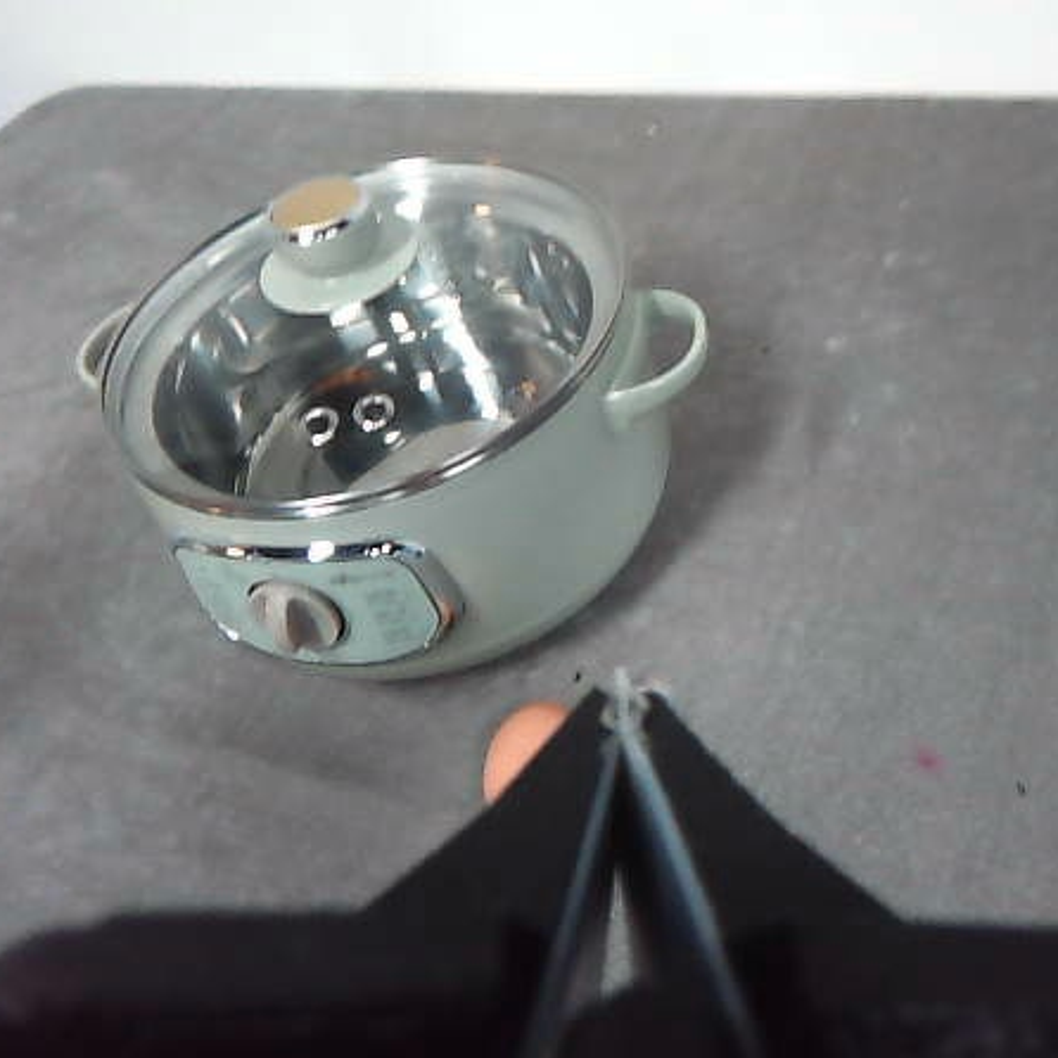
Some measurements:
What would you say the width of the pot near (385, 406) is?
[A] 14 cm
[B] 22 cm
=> [B] 22 cm
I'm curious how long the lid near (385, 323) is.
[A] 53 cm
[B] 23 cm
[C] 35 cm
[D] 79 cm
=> [B] 23 cm
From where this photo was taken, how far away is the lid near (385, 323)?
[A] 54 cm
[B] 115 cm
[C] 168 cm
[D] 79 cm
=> [A] 54 cm
